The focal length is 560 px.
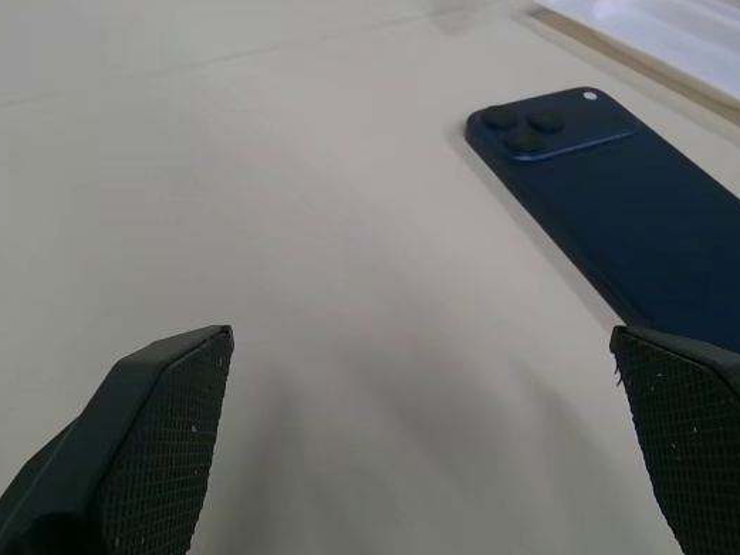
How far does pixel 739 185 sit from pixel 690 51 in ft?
0.351

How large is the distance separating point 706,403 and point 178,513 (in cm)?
7.2

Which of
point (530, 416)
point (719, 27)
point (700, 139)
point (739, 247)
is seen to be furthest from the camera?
point (719, 27)

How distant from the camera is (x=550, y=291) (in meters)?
0.183

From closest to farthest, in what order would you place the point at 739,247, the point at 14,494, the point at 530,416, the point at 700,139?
the point at 14,494 → the point at 530,416 → the point at 739,247 → the point at 700,139

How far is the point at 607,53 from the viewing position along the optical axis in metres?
0.287

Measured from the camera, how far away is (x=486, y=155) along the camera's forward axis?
0.752ft

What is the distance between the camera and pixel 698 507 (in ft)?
0.245

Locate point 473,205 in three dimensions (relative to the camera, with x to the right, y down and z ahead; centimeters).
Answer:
(3.9, -2.7, 21.2)

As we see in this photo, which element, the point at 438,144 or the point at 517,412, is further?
the point at 438,144

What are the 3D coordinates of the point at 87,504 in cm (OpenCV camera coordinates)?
(-2.8, 2.3, 5.5)

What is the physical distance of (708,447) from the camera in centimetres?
7.3

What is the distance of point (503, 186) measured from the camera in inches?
8.65

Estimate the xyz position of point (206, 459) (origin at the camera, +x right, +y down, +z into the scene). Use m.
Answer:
(-0.025, 0.028, 0.086)

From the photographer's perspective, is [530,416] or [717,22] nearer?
[530,416]

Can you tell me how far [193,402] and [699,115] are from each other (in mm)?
259

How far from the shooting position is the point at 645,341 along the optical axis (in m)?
0.091

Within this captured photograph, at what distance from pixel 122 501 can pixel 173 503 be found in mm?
13

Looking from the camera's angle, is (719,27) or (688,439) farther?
(719,27)

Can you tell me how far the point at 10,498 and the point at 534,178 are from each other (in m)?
0.197

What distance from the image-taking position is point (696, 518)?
75 mm

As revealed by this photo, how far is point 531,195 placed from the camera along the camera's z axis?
0.210 meters

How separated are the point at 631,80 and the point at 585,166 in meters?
0.082
